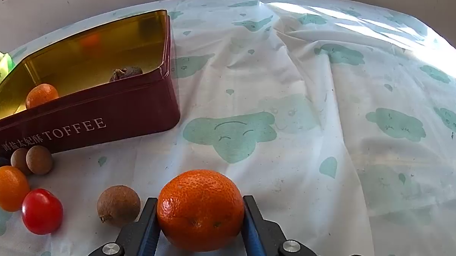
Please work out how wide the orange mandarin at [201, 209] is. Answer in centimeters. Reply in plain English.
The orange mandarin at [201, 209] is roughly 4.0 cm across.
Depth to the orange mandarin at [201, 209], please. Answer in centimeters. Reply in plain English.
From the lens, the orange mandarin at [201, 209] is about 9.6 cm away.
